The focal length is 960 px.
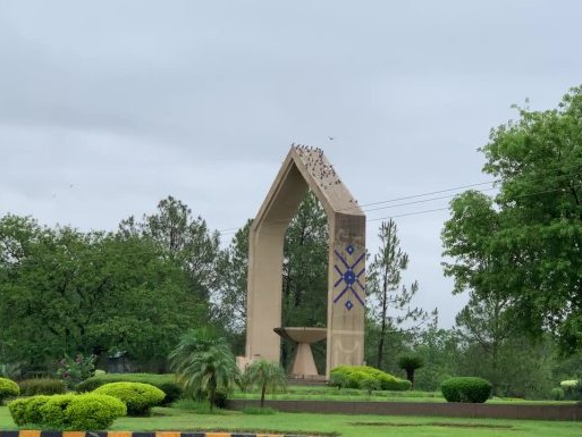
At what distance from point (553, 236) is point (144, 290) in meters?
23.5

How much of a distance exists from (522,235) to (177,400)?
11.0m

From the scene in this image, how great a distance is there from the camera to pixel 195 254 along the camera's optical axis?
188 ft

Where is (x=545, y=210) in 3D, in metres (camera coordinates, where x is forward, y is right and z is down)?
(26.62, 7.11, -0.22)

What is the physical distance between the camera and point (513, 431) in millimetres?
20597

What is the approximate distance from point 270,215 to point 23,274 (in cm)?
1134

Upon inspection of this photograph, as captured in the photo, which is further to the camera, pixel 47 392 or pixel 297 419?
pixel 47 392

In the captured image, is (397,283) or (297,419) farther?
(397,283)

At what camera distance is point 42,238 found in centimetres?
4450

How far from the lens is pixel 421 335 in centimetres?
5272

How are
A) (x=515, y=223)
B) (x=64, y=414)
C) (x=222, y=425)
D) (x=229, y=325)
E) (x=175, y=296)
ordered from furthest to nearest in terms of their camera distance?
(x=229, y=325) → (x=175, y=296) → (x=515, y=223) → (x=222, y=425) → (x=64, y=414)

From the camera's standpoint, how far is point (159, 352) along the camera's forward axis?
45.4 meters

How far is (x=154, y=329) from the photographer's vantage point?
143 feet

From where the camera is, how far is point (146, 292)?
44.0 metres

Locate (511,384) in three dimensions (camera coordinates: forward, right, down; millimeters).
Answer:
(43218, 9992, 7522)

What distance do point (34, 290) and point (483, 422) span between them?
24.8 meters

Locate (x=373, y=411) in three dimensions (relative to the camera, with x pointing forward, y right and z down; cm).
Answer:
(2631, 228, 531)

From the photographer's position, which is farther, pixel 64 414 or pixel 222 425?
pixel 222 425

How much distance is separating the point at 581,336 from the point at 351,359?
1380 cm

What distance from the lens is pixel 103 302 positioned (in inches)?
1727

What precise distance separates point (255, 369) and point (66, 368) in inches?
400

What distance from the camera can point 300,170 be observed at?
40939 millimetres

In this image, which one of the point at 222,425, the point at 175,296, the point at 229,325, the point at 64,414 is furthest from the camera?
the point at 229,325
